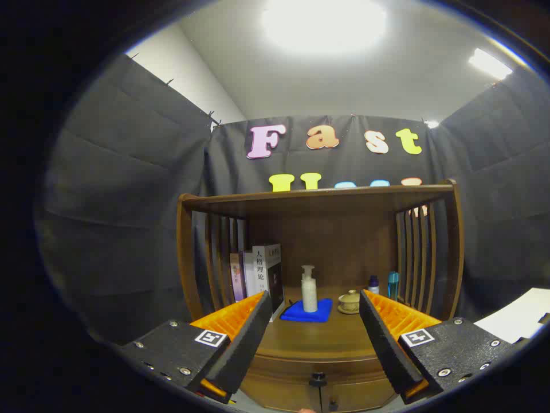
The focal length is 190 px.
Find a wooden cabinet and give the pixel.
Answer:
(318,201)

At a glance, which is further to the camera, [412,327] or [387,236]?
[387,236]

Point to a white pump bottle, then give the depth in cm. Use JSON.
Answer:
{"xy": [309, 289], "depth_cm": 48.6}

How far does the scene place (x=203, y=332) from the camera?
70 mm

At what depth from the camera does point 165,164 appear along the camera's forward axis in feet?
3.161

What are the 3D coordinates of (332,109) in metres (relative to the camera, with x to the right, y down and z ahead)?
(0.726, -1.590, 2.228)

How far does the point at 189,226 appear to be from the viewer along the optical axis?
382 millimetres

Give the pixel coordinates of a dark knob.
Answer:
(318, 378)

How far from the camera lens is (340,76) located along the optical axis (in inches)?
63.85

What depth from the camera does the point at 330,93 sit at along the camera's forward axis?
1.944m

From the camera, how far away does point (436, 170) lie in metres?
0.867

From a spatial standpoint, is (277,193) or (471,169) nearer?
(277,193)

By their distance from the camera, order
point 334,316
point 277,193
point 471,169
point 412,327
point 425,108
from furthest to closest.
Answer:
point 425,108
point 471,169
point 334,316
point 277,193
point 412,327

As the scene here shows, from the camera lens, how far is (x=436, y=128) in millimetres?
881

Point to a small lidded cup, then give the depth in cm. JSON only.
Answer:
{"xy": [349, 301], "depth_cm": 43.6}

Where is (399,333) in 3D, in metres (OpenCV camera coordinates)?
(0.061, 0.079, 0.060)

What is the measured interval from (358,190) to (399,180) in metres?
0.923

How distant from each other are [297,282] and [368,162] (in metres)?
0.900

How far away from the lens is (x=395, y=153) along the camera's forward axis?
992 mm

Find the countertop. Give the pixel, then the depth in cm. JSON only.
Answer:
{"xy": [315, 344], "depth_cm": 30.7}

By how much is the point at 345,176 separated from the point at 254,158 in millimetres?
598

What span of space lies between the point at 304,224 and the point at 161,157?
0.943 m

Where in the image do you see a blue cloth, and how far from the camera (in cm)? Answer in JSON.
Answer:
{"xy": [301, 316], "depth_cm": 44.7}
